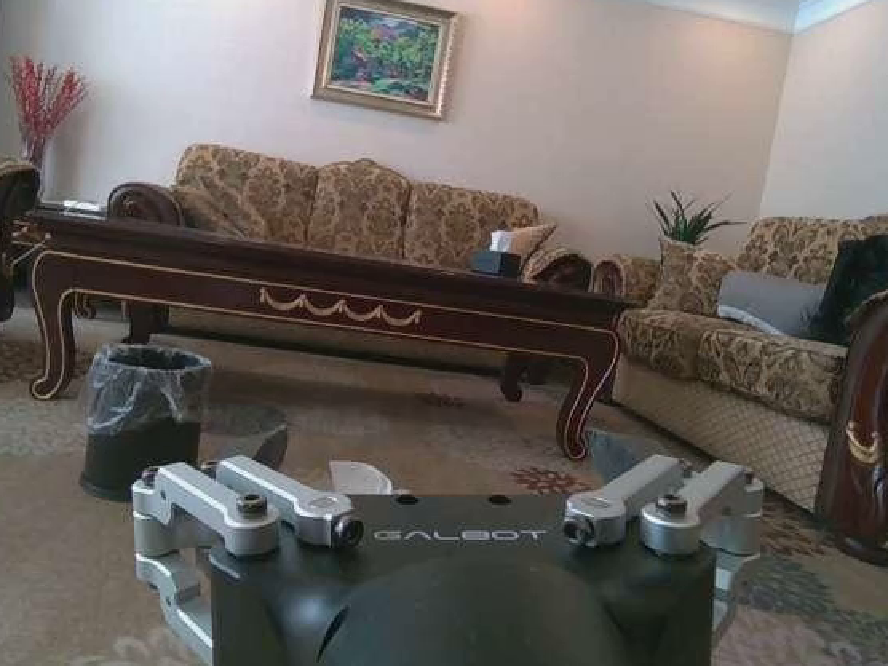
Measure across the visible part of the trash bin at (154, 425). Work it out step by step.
Real span ≈ 21.0 cm
Endpoints: (86, 415), (198, 432)
Apparent span = sqrt((198 - 86)^2 + (432 - 415)^2) = 113 px
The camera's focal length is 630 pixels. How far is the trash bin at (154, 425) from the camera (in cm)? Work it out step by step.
Depth = focal length * real span / apparent span = 630 * 21.0 / 113 = 117.1 cm
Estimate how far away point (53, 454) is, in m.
1.357
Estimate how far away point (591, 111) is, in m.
3.891
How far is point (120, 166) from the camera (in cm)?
362.5
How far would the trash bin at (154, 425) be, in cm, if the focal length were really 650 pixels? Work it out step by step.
Depth = focal length * real span / apparent span = 650 * 21.0 / 113 = 120.8 cm
